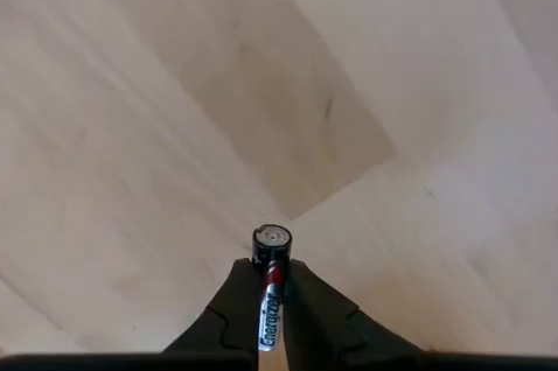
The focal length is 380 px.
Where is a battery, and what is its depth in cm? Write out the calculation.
Pixel: (271, 239)
Endpoints: (271, 224), (271, 350)
Apparent span = 350 - 224 = 126 px
Actual span ≈ 3.3 cm
Distance from the camera = focal length · actual span / apparent span = 380 · 3.3 / 126 = 10.0 cm
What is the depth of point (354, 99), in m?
0.13
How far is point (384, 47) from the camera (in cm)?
12.2
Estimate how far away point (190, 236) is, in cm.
16.5
